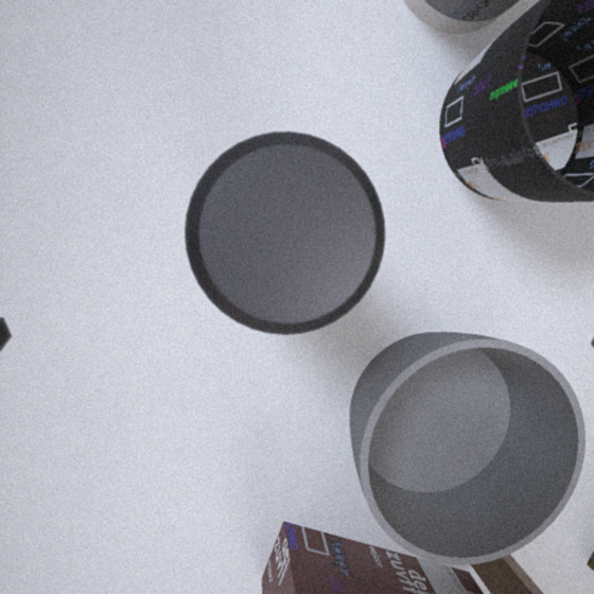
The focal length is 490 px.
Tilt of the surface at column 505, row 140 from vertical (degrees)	2
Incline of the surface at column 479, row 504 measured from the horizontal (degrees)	81
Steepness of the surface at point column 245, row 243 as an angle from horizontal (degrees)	0
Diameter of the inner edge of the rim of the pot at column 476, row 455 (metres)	0.10
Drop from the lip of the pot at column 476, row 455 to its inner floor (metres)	0.05
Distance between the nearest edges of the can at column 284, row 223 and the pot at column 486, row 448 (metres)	0.06
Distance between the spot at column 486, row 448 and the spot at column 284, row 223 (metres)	0.22
